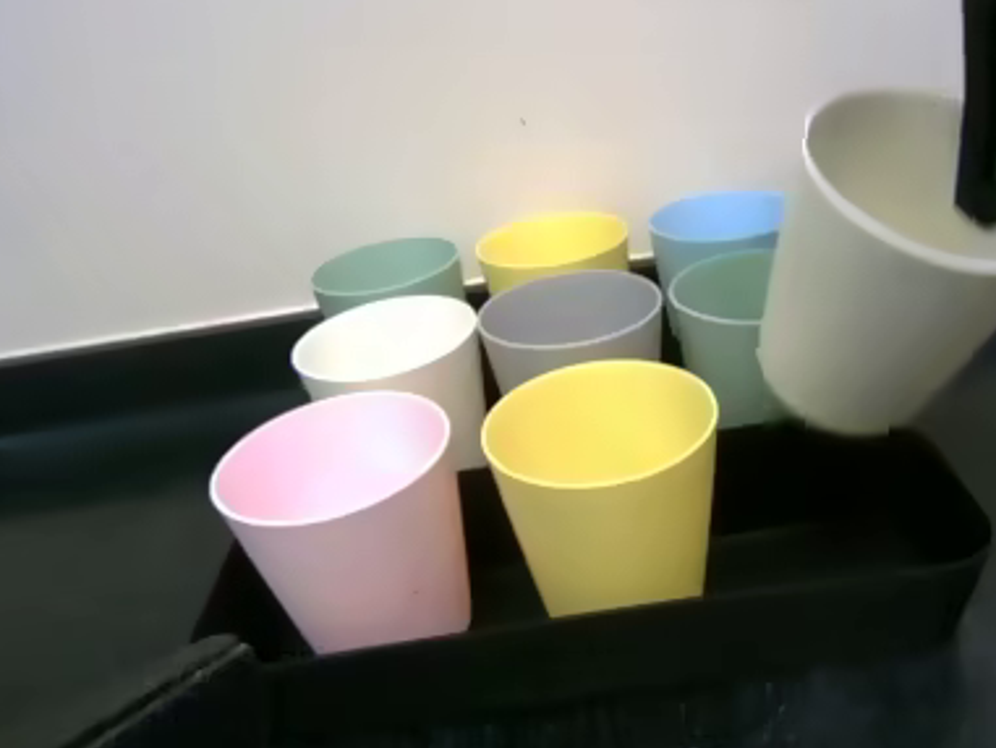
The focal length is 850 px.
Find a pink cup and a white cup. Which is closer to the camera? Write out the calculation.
Pink cup: pixel (335, 519), depth ≈ 23.6 cm
White cup: pixel (900, 270), depth ≈ 20.6 cm
Comparison: 20.6 < 23.6
Closer to the camera: white cup
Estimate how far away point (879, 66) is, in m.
0.44
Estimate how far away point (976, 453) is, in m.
0.37
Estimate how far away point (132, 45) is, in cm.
39.8
